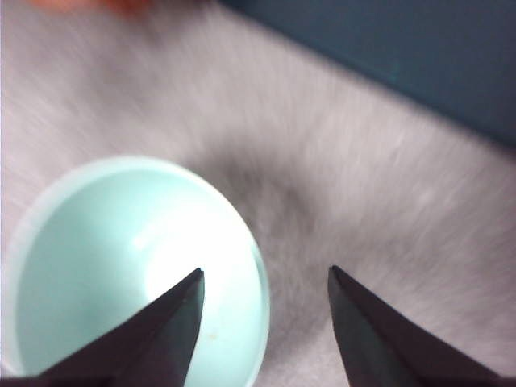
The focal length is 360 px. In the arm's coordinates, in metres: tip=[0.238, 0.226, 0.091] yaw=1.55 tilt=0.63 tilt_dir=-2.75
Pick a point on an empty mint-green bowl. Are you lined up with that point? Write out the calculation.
Empty mint-green bowl: at (121, 273)
Going straight down, the gripper lands at: (303, 275)
Gap right in the picture ≈ -0.103 m
Gap up in the picture ≈ 0.000 m
Picture right, in the arm's axes = (cos(yaw), sin(yaw)) = (cos(1.55), sin(1.55)) = (0.021, 1.000)
Picture up, in the arm's axes = (-sin(yaw), cos(yaw)) = (-1.000, 0.021)
Move = gap right * picture right + gap up * picture up = -0.103 * (0.021, 1.000) + 0.000 * (-1.000, 0.021) = (-0.002, -0.103) m
Target = tip + move = (0.238, 0.226) + (-0.002, -0.103) = (0.236, 0.123) m
Length of the move = sqrt((-0.002)^2 + (-0.103)^2) = 0.103 m
Lined up (within 0.02 m)? 0.103 >= 0.02, so no
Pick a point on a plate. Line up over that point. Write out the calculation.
Plate: at (403, 56)
Going straight down, the gripper lands at: (303, 275)
Gap right in the picture ≈ 0.055 m
Gap up in the picture ≈ 0.111 m
Picture right, in the arm's axes = (cos(yaw), sin(yaw)) = (cos(1.55), sin(1.55)) = (0.021, 1.000)
Picture up, in the arm's axes = (-sin(yaw), cos(yaw)) = (-1.000, 0.021)
Move = gap right * picture right + gap up * picture up = 0.055 * (0.021, 1.000) + 0.111 * (-1.000, 0.021) = (-0.110, 0.057) m
Target = tip + move = (0.238, 0.226) + (-0.110, 0.057) = (0.128, 0.283) m
Length of the move = sqrt((-0.110)^2 + 0.057^2) = 0.124 m
Lined up before the move (within 0.02 m)? 0.124 >= 0.02, so no
